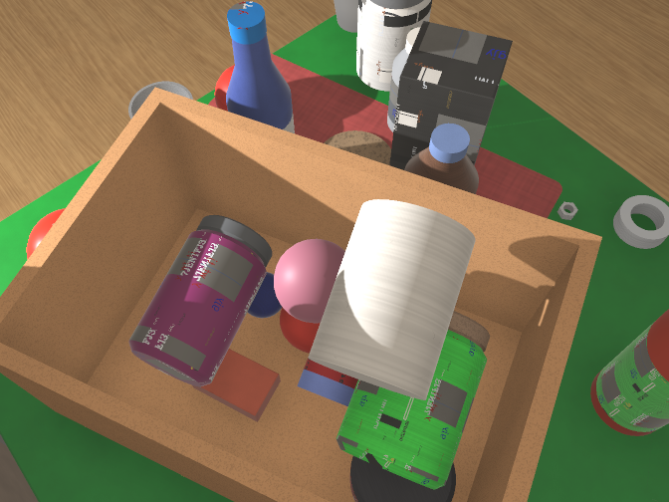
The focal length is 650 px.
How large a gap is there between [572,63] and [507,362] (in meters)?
1.544

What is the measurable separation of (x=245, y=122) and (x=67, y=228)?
16.6 cm

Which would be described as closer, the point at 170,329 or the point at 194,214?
the point at 170,329

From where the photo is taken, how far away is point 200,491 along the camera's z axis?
1.824ft

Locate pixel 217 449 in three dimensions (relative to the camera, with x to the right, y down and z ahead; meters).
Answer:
(-0.074, 0.126, 0.407)

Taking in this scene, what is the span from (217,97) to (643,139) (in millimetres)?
1430

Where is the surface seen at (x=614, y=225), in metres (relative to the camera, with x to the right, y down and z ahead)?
(0.285, -0.026, 0.681)

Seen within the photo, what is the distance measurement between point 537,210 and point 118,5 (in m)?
1.798

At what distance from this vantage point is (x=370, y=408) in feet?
1.539

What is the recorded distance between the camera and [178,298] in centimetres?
50.4

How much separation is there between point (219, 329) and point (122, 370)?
6.06 inches

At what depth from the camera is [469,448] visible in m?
0.572

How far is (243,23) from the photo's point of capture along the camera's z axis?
1.657 ft

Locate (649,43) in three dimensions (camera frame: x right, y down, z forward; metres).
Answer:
(0.915, -0.604, 1.946)

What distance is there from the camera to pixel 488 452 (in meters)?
0.535

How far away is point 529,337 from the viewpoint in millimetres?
559

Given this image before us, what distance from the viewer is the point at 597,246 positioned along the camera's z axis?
1.565ft

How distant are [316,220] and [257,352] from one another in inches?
5.38

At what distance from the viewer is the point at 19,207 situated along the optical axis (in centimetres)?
168.2
